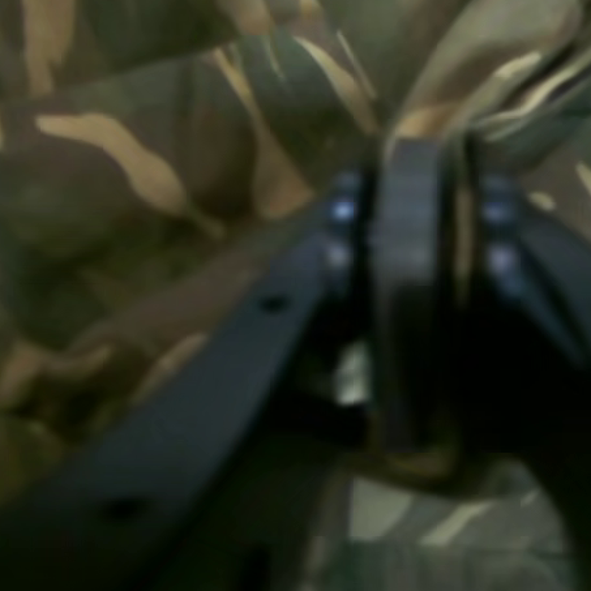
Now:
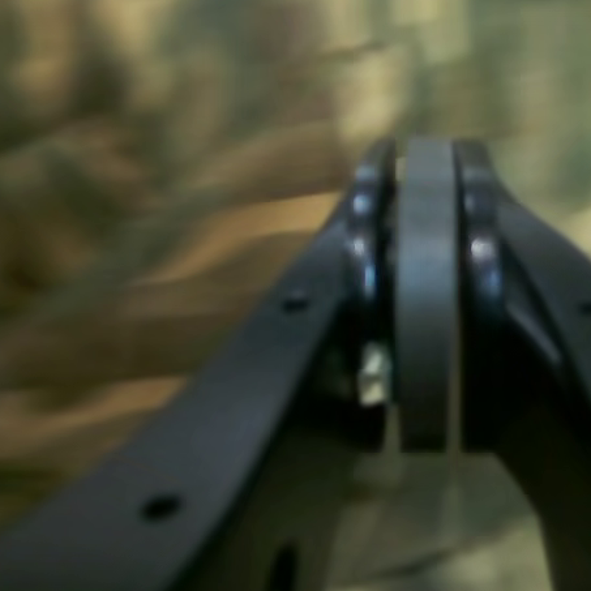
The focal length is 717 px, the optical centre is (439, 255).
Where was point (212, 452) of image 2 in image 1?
on the gripper
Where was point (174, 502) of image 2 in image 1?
on the gripper
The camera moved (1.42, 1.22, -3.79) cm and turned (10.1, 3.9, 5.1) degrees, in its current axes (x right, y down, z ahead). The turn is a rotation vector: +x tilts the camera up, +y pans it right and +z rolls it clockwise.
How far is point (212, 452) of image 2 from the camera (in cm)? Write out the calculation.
In image 1: it moves with the camera, so can't triangulate
Depth by eye: about 6.3 cm
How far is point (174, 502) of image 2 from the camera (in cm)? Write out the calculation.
In image 1: it moves with the camera, so can't triangulate
Depth by eye: about 5.8 cm
